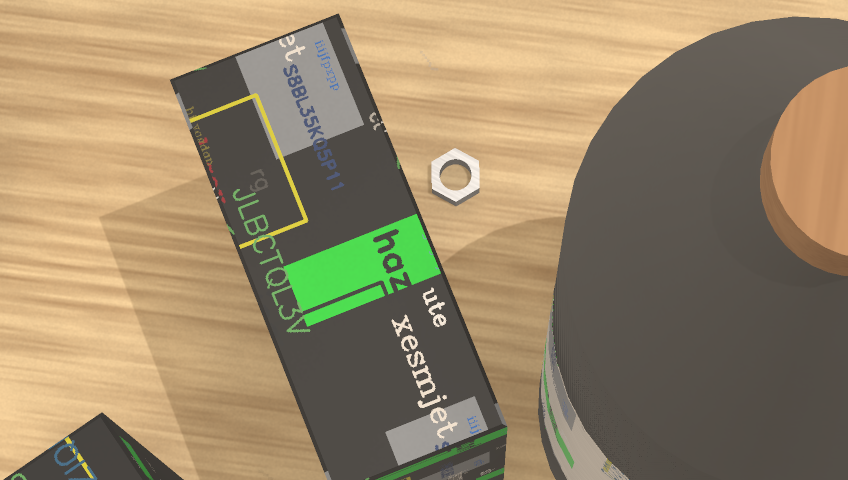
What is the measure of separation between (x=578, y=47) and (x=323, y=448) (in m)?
0.228

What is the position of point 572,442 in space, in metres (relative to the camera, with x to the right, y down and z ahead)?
(0.033, 0.045, 0.593)

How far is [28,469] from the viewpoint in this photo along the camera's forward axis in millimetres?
534

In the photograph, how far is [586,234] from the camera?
1.545ft

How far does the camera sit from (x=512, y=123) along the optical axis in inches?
28.36

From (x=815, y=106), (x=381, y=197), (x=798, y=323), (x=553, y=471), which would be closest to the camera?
(x=815, y=106)

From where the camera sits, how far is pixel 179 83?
54.0 centimetres

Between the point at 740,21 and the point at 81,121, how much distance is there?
18.2 cm

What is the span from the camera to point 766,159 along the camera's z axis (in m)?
0.407

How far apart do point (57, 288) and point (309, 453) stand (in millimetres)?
82

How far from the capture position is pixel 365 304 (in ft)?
1.740

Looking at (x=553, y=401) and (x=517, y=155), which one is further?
(x=517, y=155)

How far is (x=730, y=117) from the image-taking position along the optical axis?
44.2 centimetres

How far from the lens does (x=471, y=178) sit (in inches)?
27.99

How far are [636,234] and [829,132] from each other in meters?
0.062

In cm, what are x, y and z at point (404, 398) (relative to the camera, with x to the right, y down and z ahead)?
(-0.4, 3.2, 52.7)

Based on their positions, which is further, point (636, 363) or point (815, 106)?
point (636, 363)

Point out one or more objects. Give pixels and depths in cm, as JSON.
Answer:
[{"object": "nut", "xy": [453, 160], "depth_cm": 71.3}]
